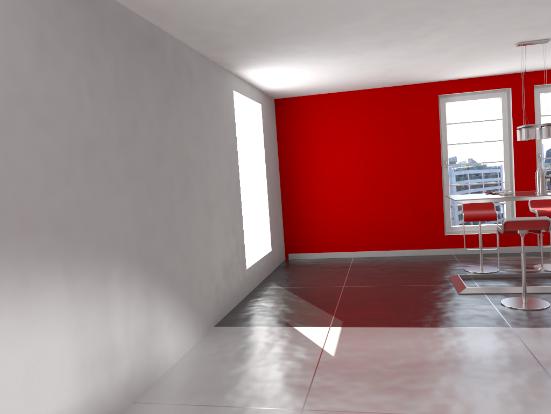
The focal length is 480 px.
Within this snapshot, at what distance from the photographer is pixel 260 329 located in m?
4.35

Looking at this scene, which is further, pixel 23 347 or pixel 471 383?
pixel 471 383

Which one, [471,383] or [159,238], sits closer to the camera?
[471,383]

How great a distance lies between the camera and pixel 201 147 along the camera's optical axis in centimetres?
446

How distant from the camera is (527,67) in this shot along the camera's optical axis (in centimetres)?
645

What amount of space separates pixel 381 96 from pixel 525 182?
2.44 meters

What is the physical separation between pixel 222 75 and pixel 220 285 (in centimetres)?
225

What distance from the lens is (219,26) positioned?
3812mm

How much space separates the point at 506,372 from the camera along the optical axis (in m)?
3.12

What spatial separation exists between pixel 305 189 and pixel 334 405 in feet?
16.5

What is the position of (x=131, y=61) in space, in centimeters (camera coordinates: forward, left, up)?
(327, 99, 100)

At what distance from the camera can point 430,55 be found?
5.34 metres

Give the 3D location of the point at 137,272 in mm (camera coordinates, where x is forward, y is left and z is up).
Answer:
(3209, 928, -440)

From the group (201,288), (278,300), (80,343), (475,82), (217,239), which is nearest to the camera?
(80,343)

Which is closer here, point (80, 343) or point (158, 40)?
point (80, 343)

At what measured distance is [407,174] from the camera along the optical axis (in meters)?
7.30

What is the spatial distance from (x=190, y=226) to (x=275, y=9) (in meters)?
1.87

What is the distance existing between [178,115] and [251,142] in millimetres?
2909

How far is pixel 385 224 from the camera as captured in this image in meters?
7.43

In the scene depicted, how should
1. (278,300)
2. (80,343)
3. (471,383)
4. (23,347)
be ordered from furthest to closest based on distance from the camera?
(278,300), (471,383), (80,343), (23,347)

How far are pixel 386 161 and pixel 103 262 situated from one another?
538 cm

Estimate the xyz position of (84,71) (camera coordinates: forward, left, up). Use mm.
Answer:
(2750, 1099, 777)

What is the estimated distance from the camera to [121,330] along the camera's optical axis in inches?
117
